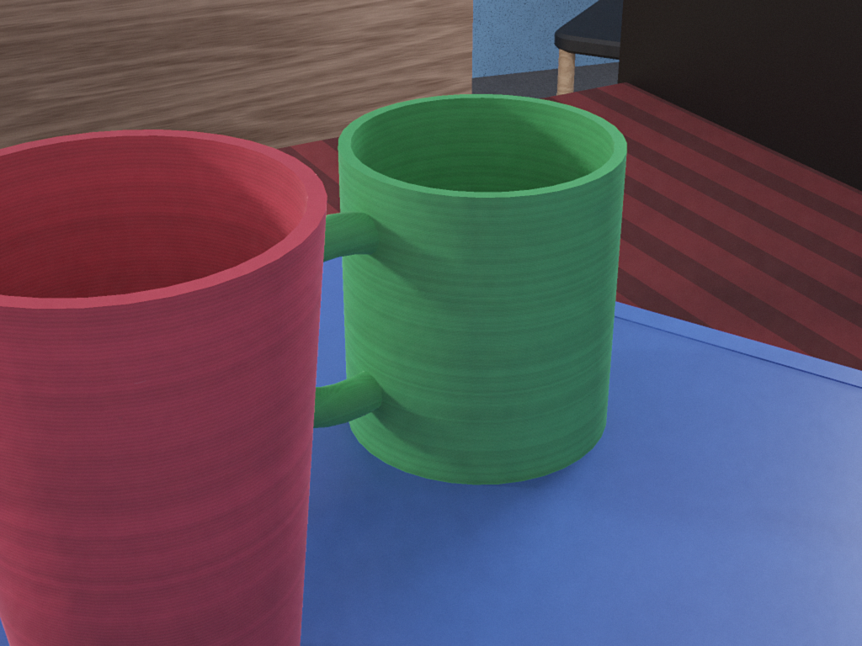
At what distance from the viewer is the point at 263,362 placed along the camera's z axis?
19.4 centimetres

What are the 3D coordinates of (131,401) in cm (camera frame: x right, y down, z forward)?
(-4.2, 1.1, 18.4)

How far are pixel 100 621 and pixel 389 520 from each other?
0.371 ft

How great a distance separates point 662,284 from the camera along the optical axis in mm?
775

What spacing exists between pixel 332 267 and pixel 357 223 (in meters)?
0.132

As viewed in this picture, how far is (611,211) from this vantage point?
30.8cm

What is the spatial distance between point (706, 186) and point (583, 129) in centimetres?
59.2

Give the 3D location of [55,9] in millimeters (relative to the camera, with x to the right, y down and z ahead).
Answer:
(-322, -269, 1131)

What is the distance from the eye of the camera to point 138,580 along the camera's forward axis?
20.2cm

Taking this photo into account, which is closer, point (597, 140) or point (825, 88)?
point (597, 140)

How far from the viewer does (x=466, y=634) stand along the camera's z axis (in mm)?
277

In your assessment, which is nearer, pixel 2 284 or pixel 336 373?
pixel 2 284

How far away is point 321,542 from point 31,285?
10.2cm

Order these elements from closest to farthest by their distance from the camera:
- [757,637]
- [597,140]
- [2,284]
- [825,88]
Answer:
1. [2,284]
2. [757,637]
3. [597,140]
4. [825,88]

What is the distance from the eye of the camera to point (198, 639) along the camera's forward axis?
213 mm

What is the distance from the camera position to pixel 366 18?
1.280 m

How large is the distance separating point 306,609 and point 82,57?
3.169 feet

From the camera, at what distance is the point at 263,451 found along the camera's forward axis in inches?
7.98

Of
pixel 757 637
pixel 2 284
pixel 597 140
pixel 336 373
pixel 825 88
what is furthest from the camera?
pixel 825 88

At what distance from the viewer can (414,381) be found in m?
0.315

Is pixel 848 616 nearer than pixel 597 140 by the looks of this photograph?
Yes

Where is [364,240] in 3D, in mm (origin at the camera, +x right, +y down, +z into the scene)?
(-15, -19, 301)
